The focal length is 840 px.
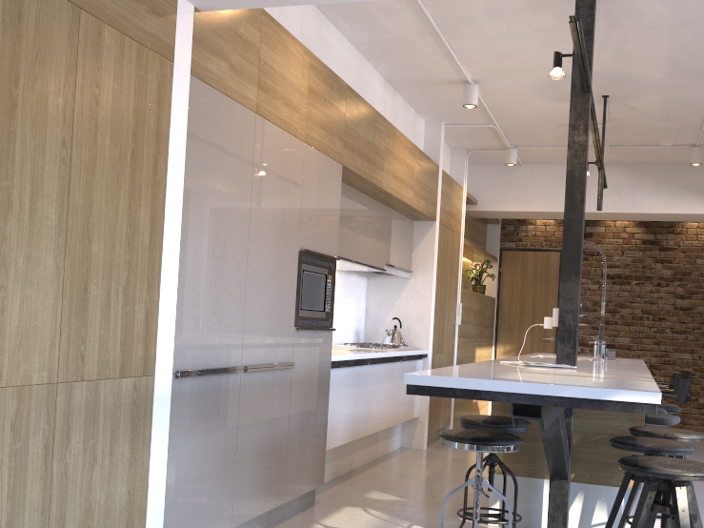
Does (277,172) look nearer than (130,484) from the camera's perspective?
No

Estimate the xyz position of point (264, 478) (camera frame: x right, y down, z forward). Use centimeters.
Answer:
(-43, 105, 408)

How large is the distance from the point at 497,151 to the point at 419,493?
4.17 meters

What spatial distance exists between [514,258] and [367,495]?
20.1 feet

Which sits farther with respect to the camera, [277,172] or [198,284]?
[277,172]

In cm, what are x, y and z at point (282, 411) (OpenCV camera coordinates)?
(-35, 75, 426)

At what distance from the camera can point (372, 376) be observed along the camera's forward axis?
590cm

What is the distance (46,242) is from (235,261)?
126 cm

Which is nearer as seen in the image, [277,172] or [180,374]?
[180,374]

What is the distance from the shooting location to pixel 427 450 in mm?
7228

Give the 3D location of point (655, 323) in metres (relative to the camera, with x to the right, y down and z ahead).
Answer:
(3.69, 0.72, 10.19)

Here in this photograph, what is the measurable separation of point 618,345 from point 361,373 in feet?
18.5

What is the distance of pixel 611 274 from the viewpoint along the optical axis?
34.1ft

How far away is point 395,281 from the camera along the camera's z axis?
7.46 m

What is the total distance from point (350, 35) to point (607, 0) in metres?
1.60

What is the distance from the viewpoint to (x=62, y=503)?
2.62 m

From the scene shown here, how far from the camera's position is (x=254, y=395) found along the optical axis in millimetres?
3946

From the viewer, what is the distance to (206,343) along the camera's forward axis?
3.48 meters

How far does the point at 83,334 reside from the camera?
8.88 feet

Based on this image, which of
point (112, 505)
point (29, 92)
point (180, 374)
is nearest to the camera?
point (29, 92)

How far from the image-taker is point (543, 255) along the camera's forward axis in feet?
35.0

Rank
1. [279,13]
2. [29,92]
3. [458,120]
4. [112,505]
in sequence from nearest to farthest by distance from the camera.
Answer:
[29,92], [112,505], [279,13], [458,120]

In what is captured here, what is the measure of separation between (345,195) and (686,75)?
2455 mm
